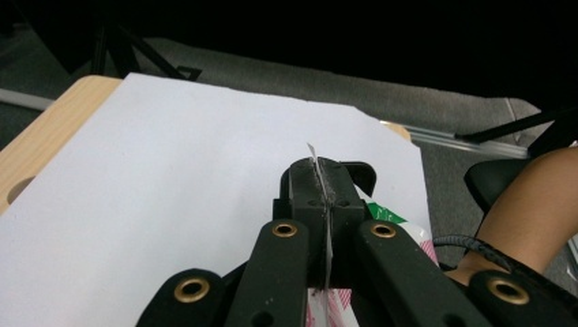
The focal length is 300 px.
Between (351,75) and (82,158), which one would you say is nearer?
(82,158)

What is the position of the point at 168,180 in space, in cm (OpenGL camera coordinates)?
(-15.5, -2.3, -38.4)

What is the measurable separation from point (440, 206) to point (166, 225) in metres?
1.138

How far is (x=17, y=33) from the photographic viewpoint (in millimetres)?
1790

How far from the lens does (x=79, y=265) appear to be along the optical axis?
30.9cm

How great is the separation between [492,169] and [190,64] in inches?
63.89

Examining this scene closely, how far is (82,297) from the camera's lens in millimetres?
290

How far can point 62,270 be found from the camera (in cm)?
30.4

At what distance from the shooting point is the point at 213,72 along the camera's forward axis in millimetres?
1647

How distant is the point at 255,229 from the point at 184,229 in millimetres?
82

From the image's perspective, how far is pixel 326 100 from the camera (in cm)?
156.8

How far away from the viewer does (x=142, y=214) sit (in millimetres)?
351

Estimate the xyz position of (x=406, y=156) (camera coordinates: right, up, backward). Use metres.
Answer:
(0.177, 0.010, -0.438)

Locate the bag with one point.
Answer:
(333,311)

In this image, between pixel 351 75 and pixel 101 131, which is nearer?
pixel 101 131

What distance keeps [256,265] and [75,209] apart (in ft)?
1.247

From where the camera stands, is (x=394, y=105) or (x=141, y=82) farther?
(x=394, y=105)

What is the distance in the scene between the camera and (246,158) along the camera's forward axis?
0.416 meters
